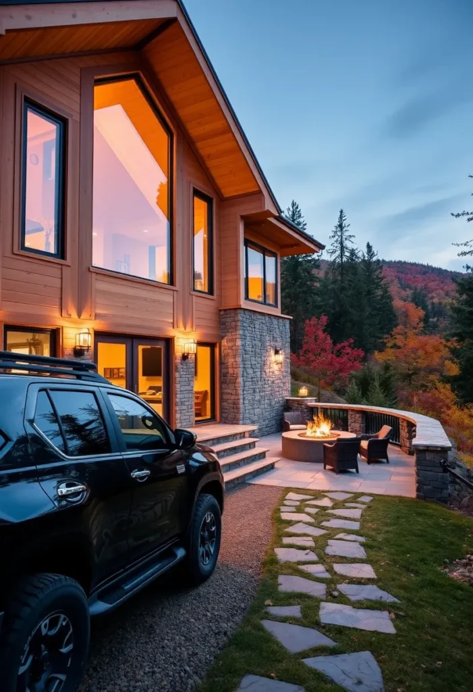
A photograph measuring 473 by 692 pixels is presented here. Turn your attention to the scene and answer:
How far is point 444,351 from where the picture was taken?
26484 mm

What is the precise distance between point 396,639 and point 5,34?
8.75 metres

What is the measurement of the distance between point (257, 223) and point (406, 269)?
162 feet

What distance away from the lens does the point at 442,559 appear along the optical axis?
4.47m

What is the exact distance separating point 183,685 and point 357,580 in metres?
2.08

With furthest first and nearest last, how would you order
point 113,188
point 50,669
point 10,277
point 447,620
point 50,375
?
point 113,188
point 10,277
point 447,620
point 50,375
point 50,669

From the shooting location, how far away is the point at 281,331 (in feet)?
46.9

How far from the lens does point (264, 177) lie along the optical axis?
38.9 ft

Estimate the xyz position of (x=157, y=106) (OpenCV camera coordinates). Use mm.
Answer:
(-1894, -5738, 10312)

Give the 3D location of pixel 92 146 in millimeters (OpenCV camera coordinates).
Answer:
(-2795, -3864, 8359)

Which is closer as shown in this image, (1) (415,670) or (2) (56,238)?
(1) (415,670)

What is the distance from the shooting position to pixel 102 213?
8703 mm

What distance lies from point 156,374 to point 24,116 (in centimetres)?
549

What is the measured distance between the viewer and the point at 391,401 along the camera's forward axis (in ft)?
57.8

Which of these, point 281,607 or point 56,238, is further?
point 56,238

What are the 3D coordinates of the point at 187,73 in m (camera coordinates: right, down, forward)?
(-1.12, -6.21, 9.81)

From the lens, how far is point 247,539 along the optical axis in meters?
5.13

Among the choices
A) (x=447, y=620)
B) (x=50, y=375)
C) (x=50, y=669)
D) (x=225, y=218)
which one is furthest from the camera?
(x=225, y=218)

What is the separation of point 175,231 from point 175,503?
8102mm

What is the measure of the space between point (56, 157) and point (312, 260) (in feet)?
88.8

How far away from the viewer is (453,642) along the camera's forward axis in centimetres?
302

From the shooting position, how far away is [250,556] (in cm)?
463

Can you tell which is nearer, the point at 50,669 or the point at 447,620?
the point at 50,669
